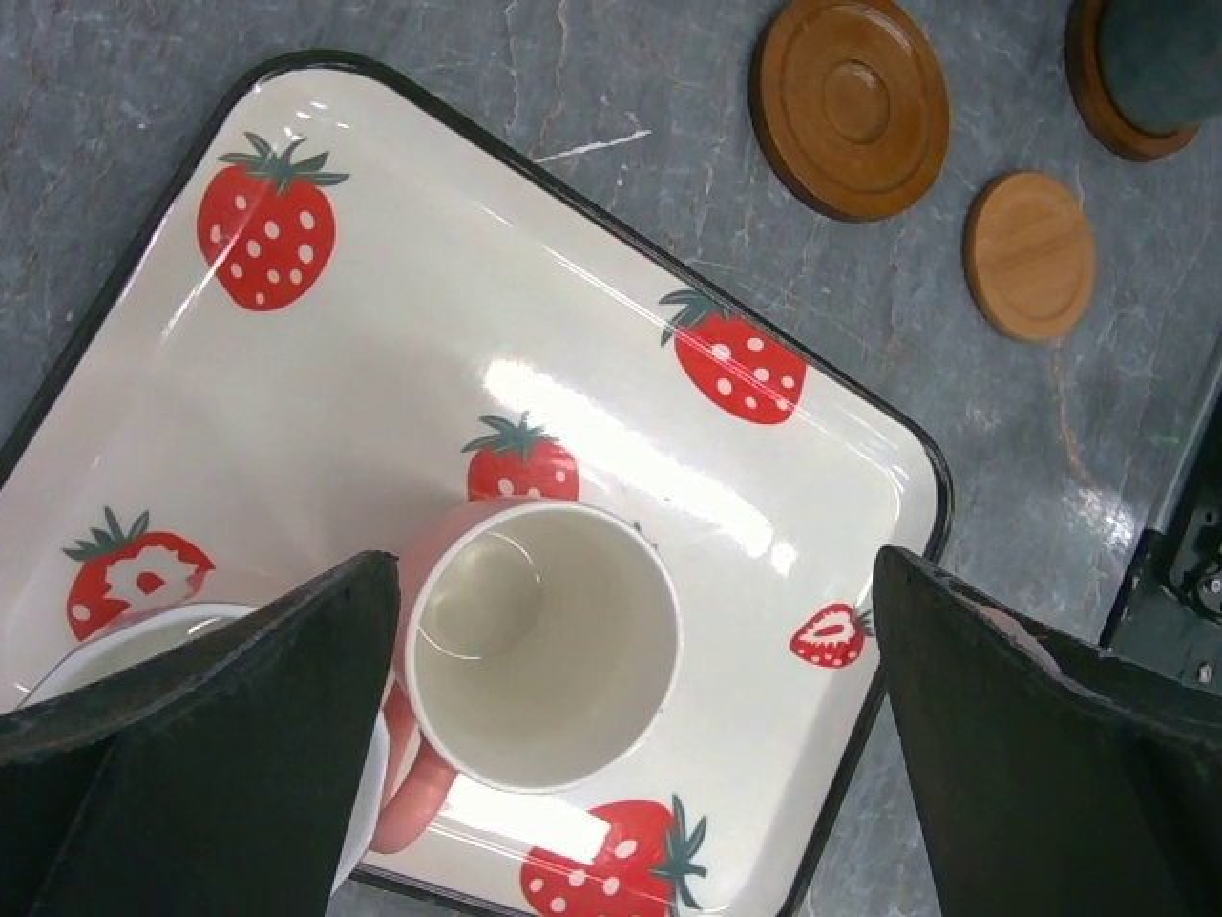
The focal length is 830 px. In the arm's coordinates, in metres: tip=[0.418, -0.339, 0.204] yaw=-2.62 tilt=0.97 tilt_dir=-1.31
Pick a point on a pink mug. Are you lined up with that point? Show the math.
Pink mug: at (541, 639)
Where the gripper would land, going straight down: (463, 524)
Offset right in the picture ≈ 0.027 m
Offset up in the picture ≈ -0.044 m
Picture right, in the arm's axes = (cos(yaw), sin(yaw)) = (cos(-2.62), sin(-2.62)) = (-0.867, -0.498)
Picture up, in the arm's axes = (-sin(yaw), cos(yaw)) = (0.498, -0.867)
Move = offset right × picture right + offset up × picture up = 0.027 × (-0.867, -0.498) + (-0.044) × (0.498, -0.867) = (-0.045, 0.025) m
New position = tip + move = (0.418, -0.339) + (-0.045, 0.025) = (0.373, -0.314) m
Distance to move = √((-0.045)² + 0.025²) = 0.051 m
Lined up (within 0.02 m)? 0.051 ≥ 0.02, so no
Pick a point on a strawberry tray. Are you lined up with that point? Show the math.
Strawberry tray: at (388, 339)
Where the gripper would land, going straight down: (463, 524)
Offset right in the picture ≈ -0.030 m
Offset up in the picture ≈ 0.070 m
Picture right, in the arm's axes = (cos(yaw), sin(yaw)) = (cos(-2.62), sin(-2.62)) = (-0.867, -0.498)
Picture up, in the arm's axes = (-sin(yaw), cos(yaw)) = (0.498, -0.867)
Move = offset right × picture right + offset up × picture up = -0.030 × (-0.867, -0.498) + 0.070 × (0.498, -0.867) = (0.061, -0.046) m
New position = tip + move = (0.418, -0.339) + (0.061, -0.046) = (0.479, -0.385) m
Distance to move = √(0.061² + (-0.046)²) = 0.076 m
Lined up (within 0.02 m)? 0.076 ≥ 0.02, so no
